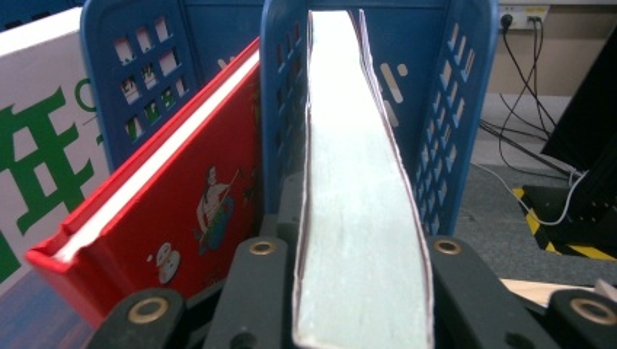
How far into the scene is the white book at (37, 131), counting from the camera? Tell me briefly.
It's about 12.4 centimeters away.
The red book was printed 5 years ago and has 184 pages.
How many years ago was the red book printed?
The red book was printed 5 years ago.
camera distance: the point at (104, 18) less than the point at (18, 165)? Reply YES or NO.
NO.
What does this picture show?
A gripper is around a thick book with its pale page edges facing the camera, in front of a blue plastic rack that also holds a red book.
Camera-to-point at (281, 149) range? Tell me briefly.
15.9 centimeters, roughly.
From this vantage point, how far off is the red book at (181, 197)? Tell me briefly.
9.1 centimeters, roughly.
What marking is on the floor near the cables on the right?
There is black-and-yellow hazard striping on the floor.
